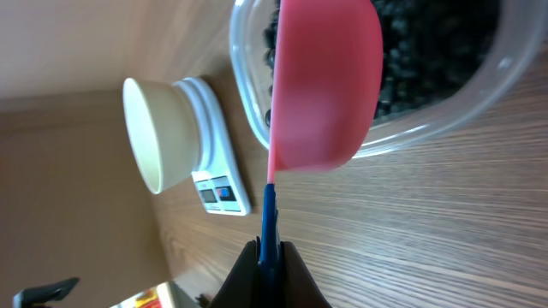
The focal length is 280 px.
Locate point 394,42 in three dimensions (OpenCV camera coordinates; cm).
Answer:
(5.8, -5.3, 13.0)

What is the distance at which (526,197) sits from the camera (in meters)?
0.14

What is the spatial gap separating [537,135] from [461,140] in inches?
1.28

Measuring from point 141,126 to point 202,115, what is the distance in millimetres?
146

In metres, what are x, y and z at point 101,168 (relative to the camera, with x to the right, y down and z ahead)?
(-0.628, 0.054, 1.022)

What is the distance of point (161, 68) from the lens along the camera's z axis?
57.8 cm

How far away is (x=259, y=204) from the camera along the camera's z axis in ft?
1.23

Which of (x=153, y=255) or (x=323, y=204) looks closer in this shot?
(x=323, y=204)

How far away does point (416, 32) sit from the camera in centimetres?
11.9

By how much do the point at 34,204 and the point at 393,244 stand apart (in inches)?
44.16

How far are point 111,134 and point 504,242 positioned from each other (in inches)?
46.08

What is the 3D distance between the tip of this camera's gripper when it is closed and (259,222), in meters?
0.30

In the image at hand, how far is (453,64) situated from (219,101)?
32.6 cm

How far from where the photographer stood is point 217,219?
1.714ft

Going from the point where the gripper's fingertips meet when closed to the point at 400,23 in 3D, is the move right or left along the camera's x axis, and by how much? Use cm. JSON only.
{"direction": "right", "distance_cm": 5.9}

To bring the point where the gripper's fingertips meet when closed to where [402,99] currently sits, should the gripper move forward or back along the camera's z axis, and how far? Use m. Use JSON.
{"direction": "forward", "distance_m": 0.044}

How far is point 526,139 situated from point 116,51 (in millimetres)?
924

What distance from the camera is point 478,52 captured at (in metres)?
0.10

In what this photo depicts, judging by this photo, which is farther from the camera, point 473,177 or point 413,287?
point 413,287

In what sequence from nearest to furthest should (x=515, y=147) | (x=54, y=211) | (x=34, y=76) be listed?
(x=515, y=147)
(x=34, y=76)
(x=54, y=211)

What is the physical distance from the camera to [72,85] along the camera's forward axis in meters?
0.94

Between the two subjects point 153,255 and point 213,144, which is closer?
point 213,144

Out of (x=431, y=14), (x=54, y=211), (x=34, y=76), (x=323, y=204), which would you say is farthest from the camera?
(x=54, y=211)

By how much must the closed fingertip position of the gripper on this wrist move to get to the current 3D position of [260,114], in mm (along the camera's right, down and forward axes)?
(-7, -63, 107)

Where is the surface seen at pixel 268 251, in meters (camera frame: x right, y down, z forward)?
(-0.001, 0.027, 0.077)

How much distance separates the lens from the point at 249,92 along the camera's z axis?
0.20 metres

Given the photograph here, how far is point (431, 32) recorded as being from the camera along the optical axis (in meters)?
0.11
